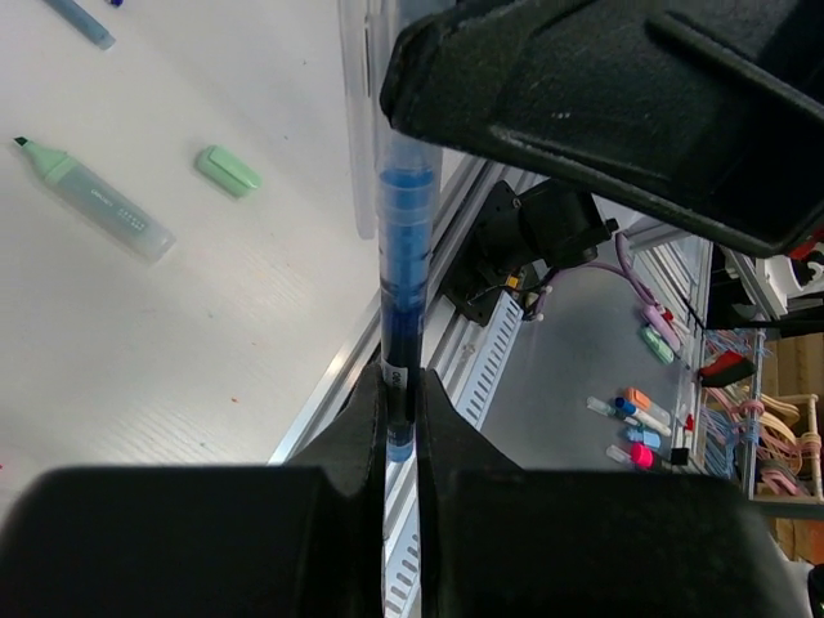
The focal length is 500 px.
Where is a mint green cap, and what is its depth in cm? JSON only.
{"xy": [228, 173], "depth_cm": 37.5}
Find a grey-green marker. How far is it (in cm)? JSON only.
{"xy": [101, 202], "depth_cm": 31.6}
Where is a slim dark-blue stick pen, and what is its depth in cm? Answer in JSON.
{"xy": [406, 245], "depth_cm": 9.4}
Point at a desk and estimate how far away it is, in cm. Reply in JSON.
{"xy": [193, 335], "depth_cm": 34.6}
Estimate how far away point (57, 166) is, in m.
0.31
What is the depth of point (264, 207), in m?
0.41
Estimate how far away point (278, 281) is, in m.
0.40
